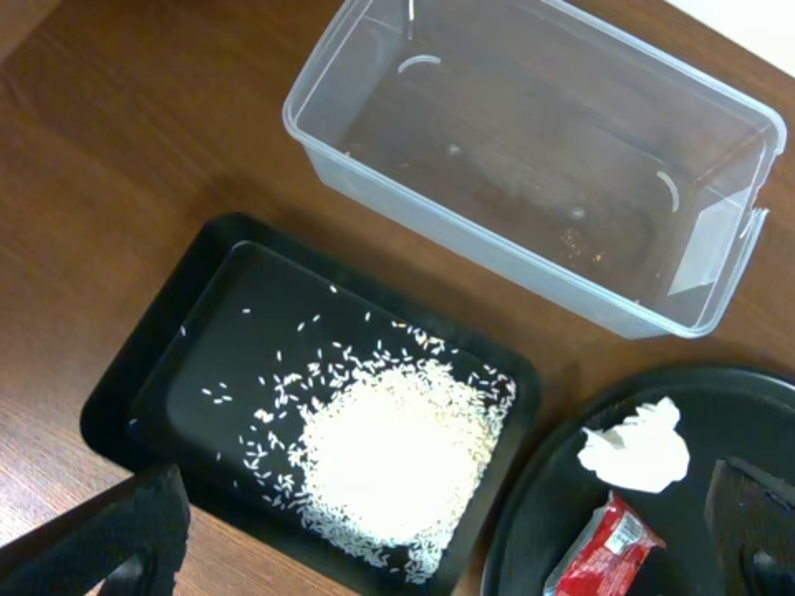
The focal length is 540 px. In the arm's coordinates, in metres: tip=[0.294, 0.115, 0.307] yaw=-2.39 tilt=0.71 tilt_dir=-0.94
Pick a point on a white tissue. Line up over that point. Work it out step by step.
White tissue: pixel (636, 456)
Spot straight below the gripper: (409, 446)
Offset right in the image ≈ 0.160 m
Offset up in the image ≈ -0.006 m
Image right, in the arm's axes = (cos(yaw), sin(yaw)) = (cos(-2.39), sin(-2.39)) = (-0.731, -0.683)
Image up, in the arm's axes = (-sin(yaw), cos(yaw)) = (0.683, -0.731)
Move = offset right × image right + offset up × image up = 0.160 × (-0.731, -0.683) + (-0.006) × (0.683, -0.731) = (-0.121, -0.105) m
Goal = tip + move = (0.294, 0.115) + (-0.121, -0.105) = (0.173, 0.010) m
Distance to move = √((-0.121)² + (-0.105)²) = 0.160 m
Lined up already (within 0.02 m)? 0.160 ≥ 0.02, so no
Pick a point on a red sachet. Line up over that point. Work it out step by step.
Red sachet: pixel (600, 565)
Spot straight below the gripper: (409, 446)
Offset right in the image ≈ 0.138 m
Offset up in the image ≈ -0.082 m
Image right, in the arm's axes = (cos(yaw), sin(yaw)) = (cos(-2.39), sin(-2.39)) = (-0.731, -0.683)
Image up, in the arm's axes = (-sin(yaw), cos(yaw)) = (0.683, -0.731)
Move = offset right × image right + offset up × image up = 0.138 × (-0.731, -0.683) + (-0.082) × (0.683, -0.731) = (-0.157, -0.034) m
Goal = tip + move = (0.294, 0.115) + (-0.157, -0.034) = (0.137, 0.081) m
Distance to move = √((-0.157)² + (-0.034)²) = 0.161 m
Lined up already (within 0.02 m)? 0.161 ≥ 0.02, so no
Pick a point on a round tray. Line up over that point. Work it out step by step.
Round tray: pixel (757, 419)
Spot straight below the gripper: (409, 446)
Offset right in the image ≈ 0.280 m
Offset up in the image ≈ 0.020 m
Image right, in the arm's axes = (cos(yaw), sin(yaw)) = (cos(-2.39), sin(-2.39)) = (-0.731, -0.683)
Image up, in the arm's axes = (-sin(yaw), cos(yaw)) = (0.683, -0.731)
Move = offset right × image right + offset up × image up = 0.280 × (-0.731, -0.683) + 0.020 × (0.683, -0.731) = (-0.191, -0.206) m
Goal = tip + move = (0.294, 0.115) + (-0.191, -0.206) = (0.103, -0.091) m
Distance to move = √((-0.191)² + (-0.206)²) = 0.281 m
Lined up already (within 0.02 m)? 0.281 ≥ 0.02, so no
